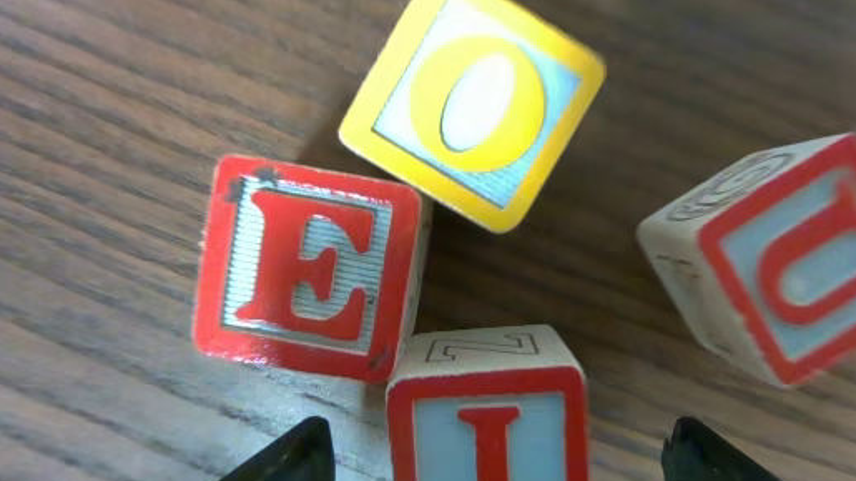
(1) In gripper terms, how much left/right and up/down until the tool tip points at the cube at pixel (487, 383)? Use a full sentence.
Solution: The alignment correction needed for the cube at pixel (487, 383) in the gripper frame is 0.0 centimetres left and 2.0 centimetres up.
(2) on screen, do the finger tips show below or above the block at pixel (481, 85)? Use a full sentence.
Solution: In the shot, the finger tips are below the block at pixel (481, 85).
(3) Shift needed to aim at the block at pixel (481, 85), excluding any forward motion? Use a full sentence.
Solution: Pointing the fingers straight at the block at pixel (481, 85) calls for a shift of 0.1 centimetres left and 6.0 centimetres up.
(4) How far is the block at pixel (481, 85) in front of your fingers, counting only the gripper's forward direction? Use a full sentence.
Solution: Depth-wise, along the approach, the block at pixel (481, 85) lies in front of the fingers by 0.9 centimetres.
